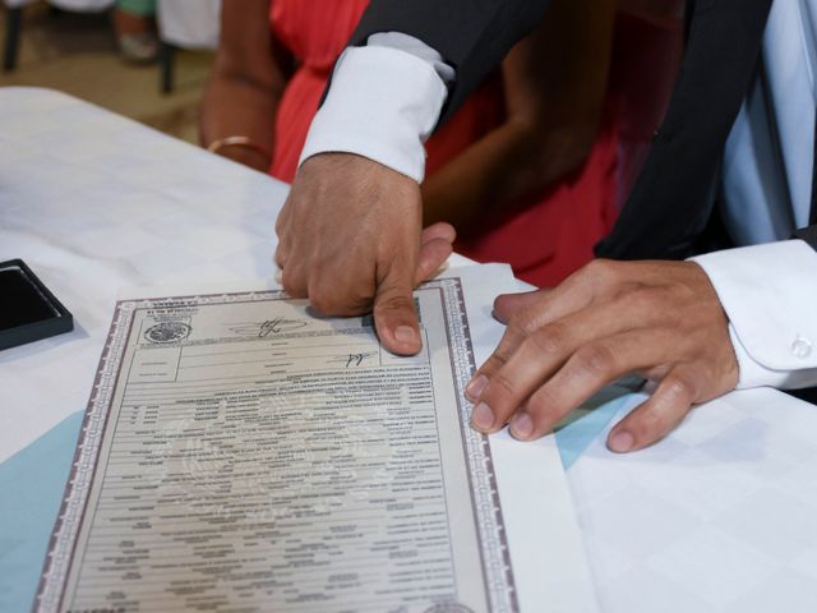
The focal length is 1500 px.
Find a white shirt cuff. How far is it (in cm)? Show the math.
Location: (379, 109)
Opposite edges: (301, 152), (439, 78)
Size in pixels = √((439 - 301)² + (152 - 78)²) = 157 px
Real size ≈ 9.5 cm
Depth = focal length · real size / size in pixels = 1500 · 9.5 / 157 = 90.8 cm
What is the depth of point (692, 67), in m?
0.960
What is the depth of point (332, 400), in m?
0.756
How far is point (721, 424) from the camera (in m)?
0.751
